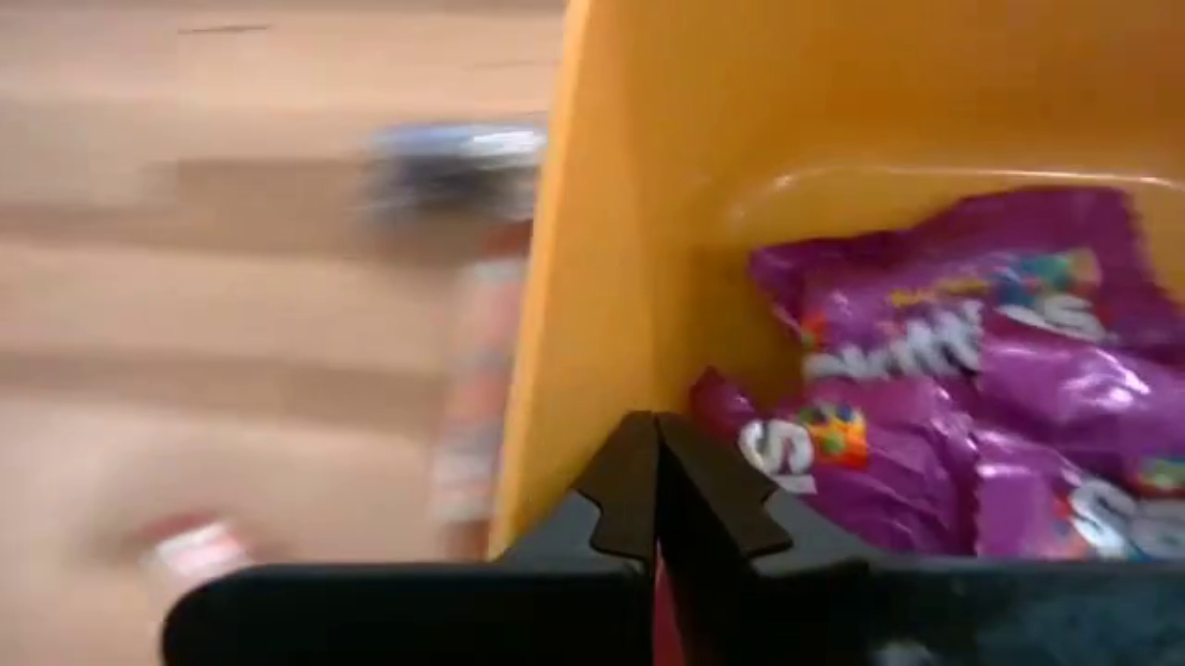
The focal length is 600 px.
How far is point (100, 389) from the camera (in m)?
0.166
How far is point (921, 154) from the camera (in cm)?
14.3
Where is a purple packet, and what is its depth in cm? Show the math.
Location: (1026, 252)
Opposite edges: (777, 313), (1143, 258)
Size in the image = sqrt((1143 - 777)^2 + (313 - 258)^2) = 370 px
Real size: about 7.5 cm
Depth = focal length * real size / size in the image = 600 * 7.5 / 370 = 12.2 cm
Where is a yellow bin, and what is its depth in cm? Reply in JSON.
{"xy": [767, 121], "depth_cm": 13.7}
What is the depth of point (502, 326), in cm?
15.6
